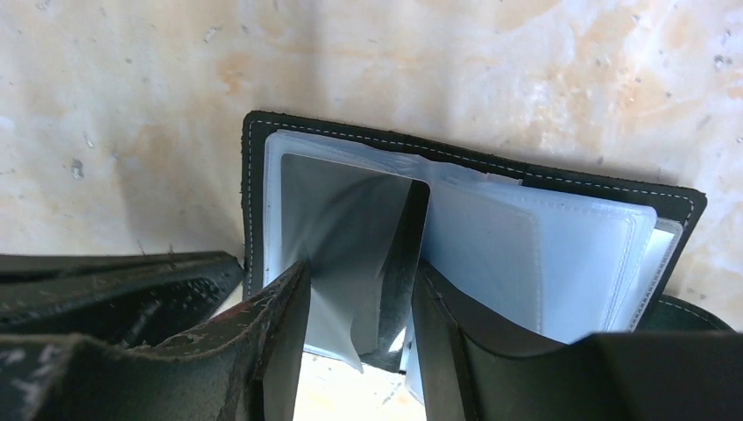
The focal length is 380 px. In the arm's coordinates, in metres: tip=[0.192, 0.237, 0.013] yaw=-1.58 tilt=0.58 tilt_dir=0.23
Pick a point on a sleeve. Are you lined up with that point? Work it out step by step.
Sleeve: pixel (346, 224)
Spot straight below the gripper: (361, 265)
Error right in the picture ≈ -0.005 m
Error up in the picture ≈ 0.018 m
Picture right, in the arm's axes = (cos(yaw), sin(yaw)) = (cos(-1.58), sin(-1.58)) = (-0.009, -1.000)
Picture up, in the arm's axes = (-sin(yaw), cos(yaw)) = (1.000, -0.009)
Move = error right × picture right + error up × picture up = -0.005 × (-0.009, -1.000) + 0.018 × (1.000, -0.009) = (0.018, 0.005) m
Target = tip + move = (0.192, 0.237) + (0.018, 0.005) = (0.210, 0.242) m
Distance to move = √(0.018² + 0.005²) = 0.019 m
Lined up (within 0.02 m)? 0.019 < 0.02, so yes
